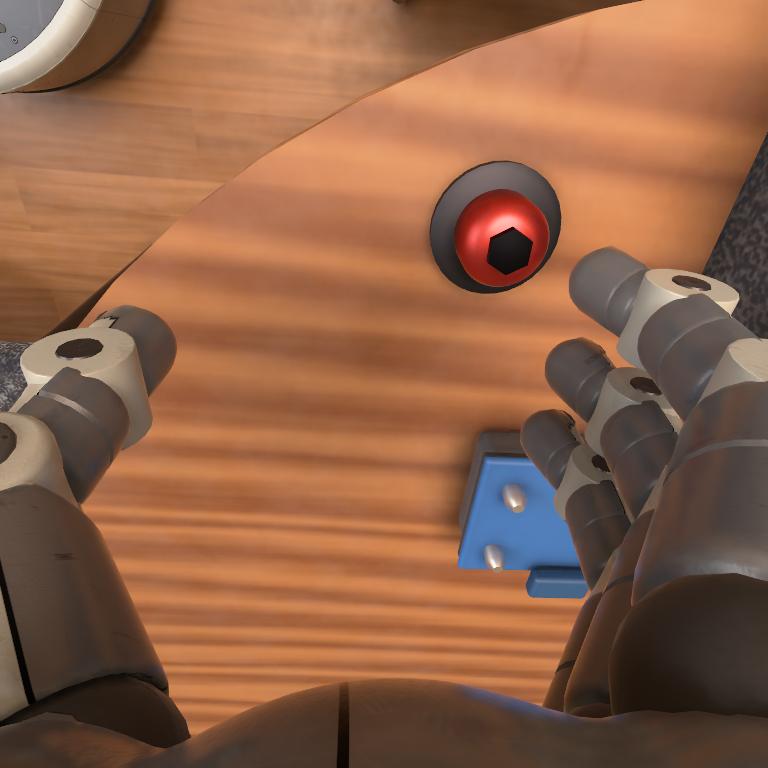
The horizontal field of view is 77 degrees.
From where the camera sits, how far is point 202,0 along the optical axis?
0.825m

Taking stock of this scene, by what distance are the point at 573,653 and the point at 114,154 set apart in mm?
1145

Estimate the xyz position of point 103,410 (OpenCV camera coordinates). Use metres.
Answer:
(-0.066, 0.006, 0.113)

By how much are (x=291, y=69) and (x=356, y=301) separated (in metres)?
0.779

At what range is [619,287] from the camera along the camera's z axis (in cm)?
12.8

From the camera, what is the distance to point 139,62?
0.871m

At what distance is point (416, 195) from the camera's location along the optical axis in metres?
0.288

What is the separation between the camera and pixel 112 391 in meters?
0.118

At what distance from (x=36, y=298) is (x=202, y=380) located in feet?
3.383

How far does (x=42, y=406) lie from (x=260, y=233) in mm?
218

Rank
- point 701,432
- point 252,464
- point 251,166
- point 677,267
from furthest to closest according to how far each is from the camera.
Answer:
point 252,464
point 677,267
point 251,166
point 701,432

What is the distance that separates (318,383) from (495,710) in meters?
0.332

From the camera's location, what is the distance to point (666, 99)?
0.263m

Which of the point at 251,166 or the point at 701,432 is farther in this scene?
the point at 251,166

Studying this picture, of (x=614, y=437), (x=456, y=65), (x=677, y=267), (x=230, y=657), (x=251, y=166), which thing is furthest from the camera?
(x=230, y=657)

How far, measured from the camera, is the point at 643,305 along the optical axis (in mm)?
120

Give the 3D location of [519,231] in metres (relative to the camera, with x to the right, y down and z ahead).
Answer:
(0.073, -0.083, 0.261)

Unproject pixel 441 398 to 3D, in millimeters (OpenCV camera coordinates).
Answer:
(44, 11, 371)

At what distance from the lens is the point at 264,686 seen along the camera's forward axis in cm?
61.6

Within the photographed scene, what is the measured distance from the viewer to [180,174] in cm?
97.7

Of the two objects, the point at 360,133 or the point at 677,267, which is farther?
the point at 677,267

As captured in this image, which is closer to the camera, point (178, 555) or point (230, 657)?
point (178, 555)

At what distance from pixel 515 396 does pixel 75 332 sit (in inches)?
12.03
